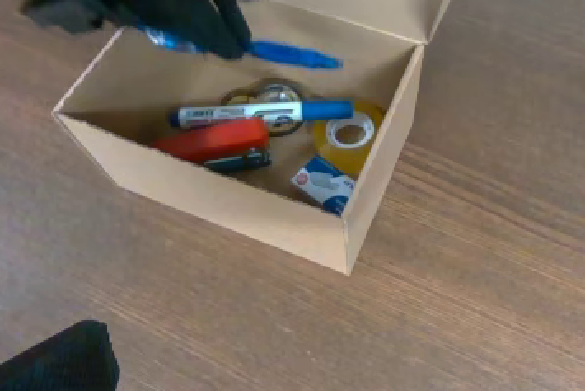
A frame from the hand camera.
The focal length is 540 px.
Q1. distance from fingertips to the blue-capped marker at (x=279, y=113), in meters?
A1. 0.322

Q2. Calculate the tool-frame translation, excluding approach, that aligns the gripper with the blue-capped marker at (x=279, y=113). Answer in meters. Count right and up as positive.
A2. (-0.071, -0.070)

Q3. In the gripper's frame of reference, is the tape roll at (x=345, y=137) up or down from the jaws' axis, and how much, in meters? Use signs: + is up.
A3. -0.090

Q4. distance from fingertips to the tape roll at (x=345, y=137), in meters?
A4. 0.321

